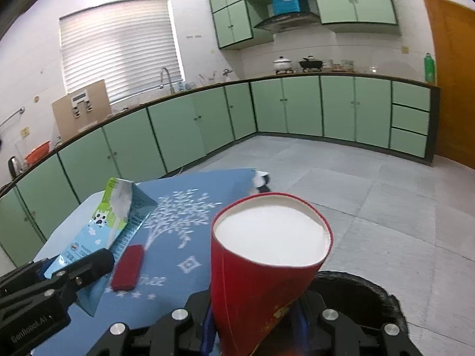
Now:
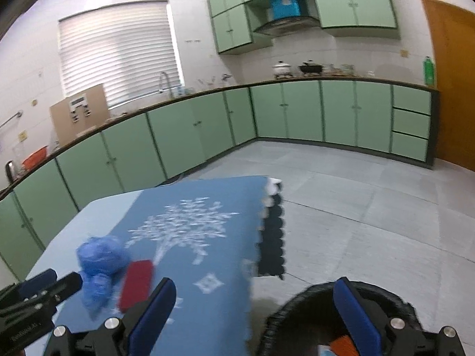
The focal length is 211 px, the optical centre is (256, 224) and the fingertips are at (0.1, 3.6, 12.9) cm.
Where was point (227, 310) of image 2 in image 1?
[202, 287]
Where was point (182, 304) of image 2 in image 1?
[164, 282]
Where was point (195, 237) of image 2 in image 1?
[182, 225]
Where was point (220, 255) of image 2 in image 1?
[201, 240]
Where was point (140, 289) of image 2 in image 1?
[131, 270]
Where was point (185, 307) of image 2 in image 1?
[167, 284]
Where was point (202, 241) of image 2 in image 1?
[187, 228]
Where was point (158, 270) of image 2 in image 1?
[147, 253]
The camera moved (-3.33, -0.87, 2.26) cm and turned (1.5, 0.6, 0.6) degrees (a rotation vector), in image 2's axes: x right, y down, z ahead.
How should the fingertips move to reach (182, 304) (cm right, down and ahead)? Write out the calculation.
Same point in image 1: (164, 282)
Lens distortion: too large to triangulate
Depth ≈ 21.1 cm
Right of the camera ≈ -8.2 cm
Down from the camera ≈ 8.9 cm
Offset = (right, down, depth) - fingertips = (-8.2, 8.9, 21.1) - (0.1, 3.6, 12.9) = (-8.3, 5.3, 8.2) cm
Would the fingertips close on that exact spot? no
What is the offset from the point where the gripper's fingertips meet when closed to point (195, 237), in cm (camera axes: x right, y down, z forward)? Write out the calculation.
Same point in image 1: (182, 225)
Lens distortion: too large to triangulate
Depth ≈ 30.6 cm
Right of the camera ≈ -9.2 cm
Down from the camera ≈ 2.0 cm
Offset = (right, down, depth) - fingertips = (-9.2, 2.0, 30.6) - (0.1, 3.6, 12.9) = (-9.3, -1.6, 17.7) cm
Would the fingertips close on that exact spot? no
